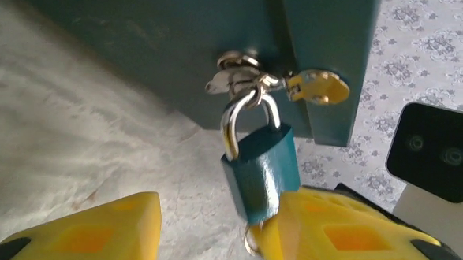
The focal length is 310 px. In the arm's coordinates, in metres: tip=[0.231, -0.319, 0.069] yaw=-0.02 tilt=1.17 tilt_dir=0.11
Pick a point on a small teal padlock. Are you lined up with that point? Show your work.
Small teal padlock: at (260, 166)
Spot straight below the gripper: (82, 169)
Offset right in the picture ≈ 0.007 m
Offset up in the picture ≈ 0.013 m
Picture right, in the arm's axes = (cos(yaw), sin(yaw)) = (cos(-0.02), sin(-0.02)) = (1.000, -0.020)
Picture up, in the arm's axes = (-sin(yaw), cos(yaw)) = (0.020, 1.000)
Move = offset right · picture right + offset up · picture up = 0.007 · (1.000, -0.020) + 0.013 · (0.020, 1.000) = (0.007, 0.013) m
New position = tip + move = (0.231, -0.319) + (0.007, 0.013) = (0.238, -0.306) m
Distance to move = √(0.007² + 0.013²) = 0.015 m
Lined up (within 0.02 m)? 0.015 < 0.02, so yes
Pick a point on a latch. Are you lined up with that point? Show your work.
Latch: at (322, 87)
Spot straight below the gripper: (82, 169)
Offset right in the picture ≈ 0.013 m
Offset up in the picture ≈ 0.037 m
Picture right, in the arm's axes = (cos(yaw), sin(yaw)) = (cos(-0.02), sin(-0.02)) = (1.000, -0.020)
Picture up, in the arm's axes = (-sin(yaw), cos(yaw)) = (0.020, 1.000)
Move = offset right · picture right + offset up · picture up = 0.013 · (1.000, -0.020) + 0.037 · (0.020, 1.000) = (0.014, 0.037) m
New position = tip + move = (0.231, -0.319) + (0.014, 0.037) = (0.245, -0.282) m
Distance to move = √(0.014² + 0.037²) = 0.040 m
Lined up (within 0.02 m)? 0.040 ≥ 0.02, so no
